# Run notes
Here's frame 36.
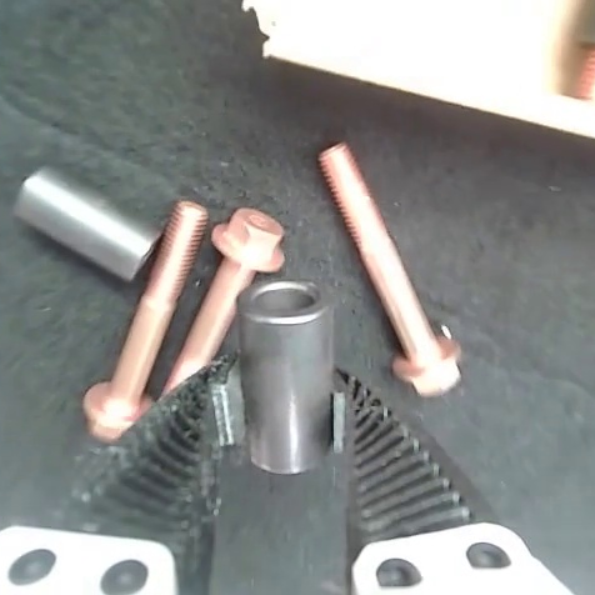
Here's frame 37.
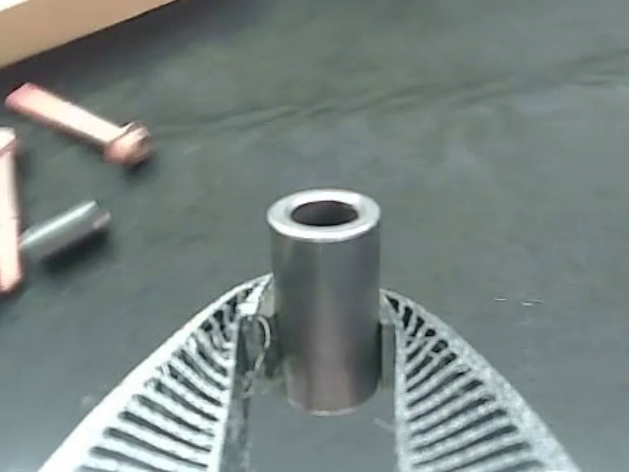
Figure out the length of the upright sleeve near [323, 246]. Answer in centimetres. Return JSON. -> {"value_cm": 4.4}
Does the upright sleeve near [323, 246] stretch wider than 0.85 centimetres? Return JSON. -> {"value": true}
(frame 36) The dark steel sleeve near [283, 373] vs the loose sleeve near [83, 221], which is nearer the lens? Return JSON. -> {"value": "dark steel sleeve"}
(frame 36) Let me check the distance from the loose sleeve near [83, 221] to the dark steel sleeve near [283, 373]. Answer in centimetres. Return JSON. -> {"value_cm": 7.4}
